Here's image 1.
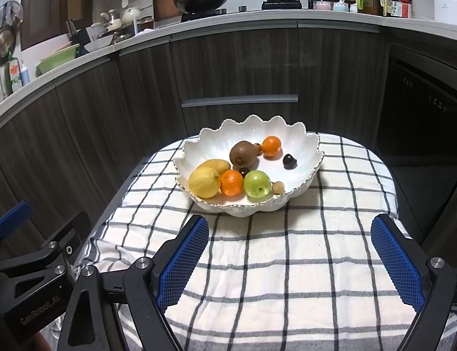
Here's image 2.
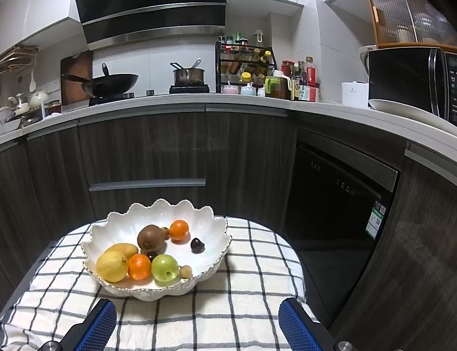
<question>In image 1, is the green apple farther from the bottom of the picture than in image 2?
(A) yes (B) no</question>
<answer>(A) yes</answer>
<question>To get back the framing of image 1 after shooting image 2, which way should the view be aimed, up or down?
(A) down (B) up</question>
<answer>(A) down</answer>
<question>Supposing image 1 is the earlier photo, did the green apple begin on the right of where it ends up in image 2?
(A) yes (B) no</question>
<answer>(A) yes</answer>
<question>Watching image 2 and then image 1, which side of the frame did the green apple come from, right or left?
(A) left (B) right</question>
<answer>(A) left</answer>
